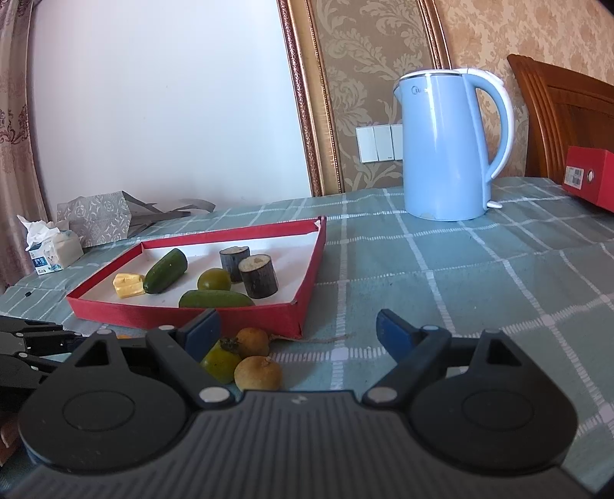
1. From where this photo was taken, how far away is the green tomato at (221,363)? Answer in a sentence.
Along the camera's viewing axis, the green tomato at (221,363) is 17.7 cm out.
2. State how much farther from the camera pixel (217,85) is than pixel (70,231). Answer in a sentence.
Measured from the camera, pixel (217,85) sits behind pixel (70,231) by 19.3 cm.
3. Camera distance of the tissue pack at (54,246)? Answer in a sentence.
The tissue pack at (54,246) has a depth from the camera of 48.8 cm.
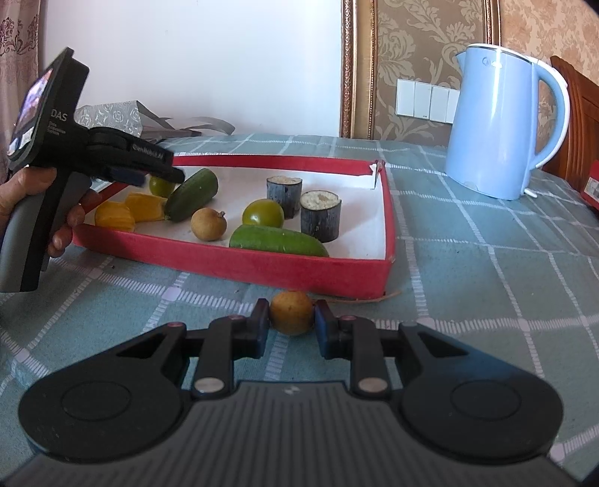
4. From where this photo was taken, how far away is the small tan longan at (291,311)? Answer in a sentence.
Along the camera's viewing axis, the small tan longan at (291,311) is 13.2 cm out.
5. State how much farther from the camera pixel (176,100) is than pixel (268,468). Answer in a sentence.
Measured from the camera, pixel (176,100) sits behind pixel (268,468) by 71.3 cm.
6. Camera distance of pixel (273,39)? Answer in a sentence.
Pixel (273,39) has a depth from the camera of 61.7 cm.
